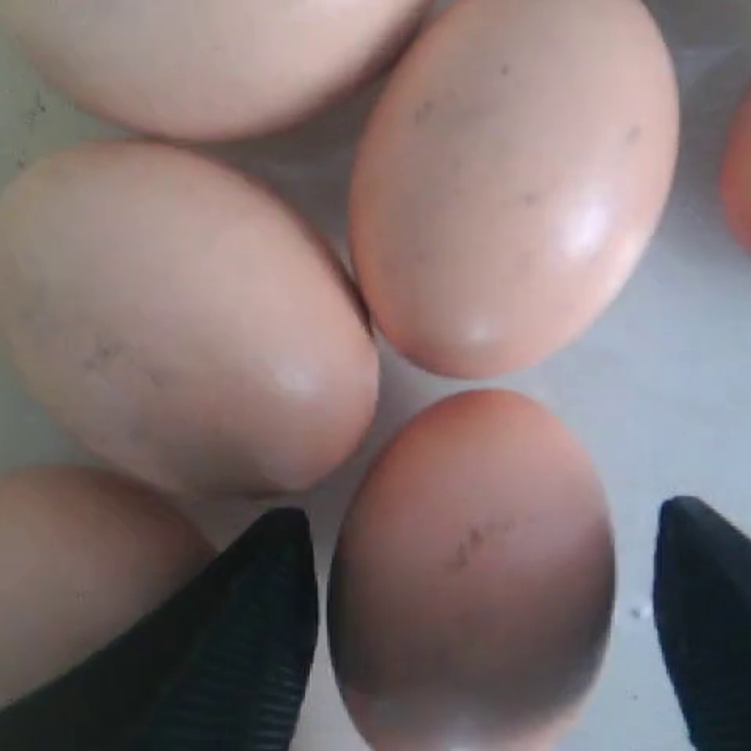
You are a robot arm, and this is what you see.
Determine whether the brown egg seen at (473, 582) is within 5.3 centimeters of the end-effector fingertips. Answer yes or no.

yes

